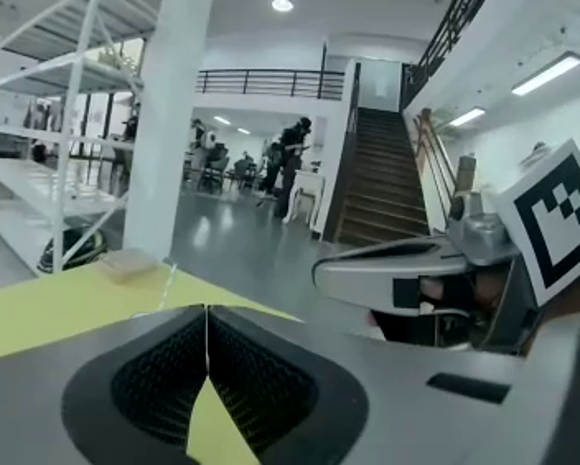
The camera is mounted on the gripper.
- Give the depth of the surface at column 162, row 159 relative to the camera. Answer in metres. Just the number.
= 1.24
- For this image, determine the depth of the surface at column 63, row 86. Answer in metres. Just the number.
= 1.19
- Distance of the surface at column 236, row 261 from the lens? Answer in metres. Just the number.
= 2.13
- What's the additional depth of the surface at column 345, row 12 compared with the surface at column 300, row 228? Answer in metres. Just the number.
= 1.13
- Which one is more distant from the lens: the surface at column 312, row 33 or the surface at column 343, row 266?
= surface at column 312, row 33
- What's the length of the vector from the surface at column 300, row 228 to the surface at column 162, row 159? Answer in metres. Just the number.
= 2.67
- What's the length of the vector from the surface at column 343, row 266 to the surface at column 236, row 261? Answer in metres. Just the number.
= 2.02
